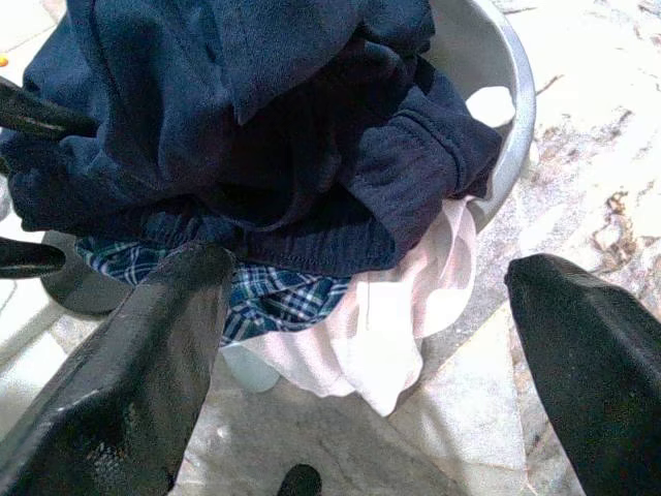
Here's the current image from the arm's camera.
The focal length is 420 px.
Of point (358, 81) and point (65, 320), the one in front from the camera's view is point (358, 81).
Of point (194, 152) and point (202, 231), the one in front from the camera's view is point (194, 152).
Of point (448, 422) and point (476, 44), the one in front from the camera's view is point (476, 44).
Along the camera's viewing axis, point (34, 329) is thirty-two inches out.
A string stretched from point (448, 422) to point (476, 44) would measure twenty-four inches.
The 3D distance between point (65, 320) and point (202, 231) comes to thirty-one inches.
